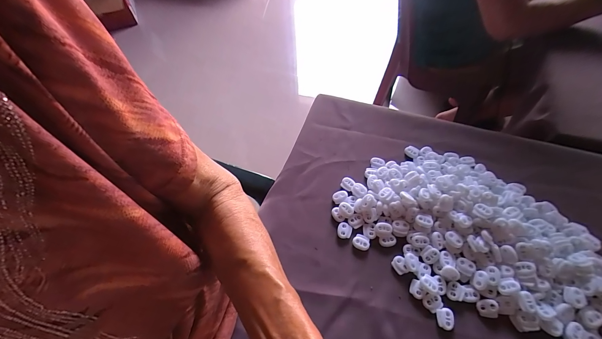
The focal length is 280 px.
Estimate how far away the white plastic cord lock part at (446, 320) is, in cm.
31.7
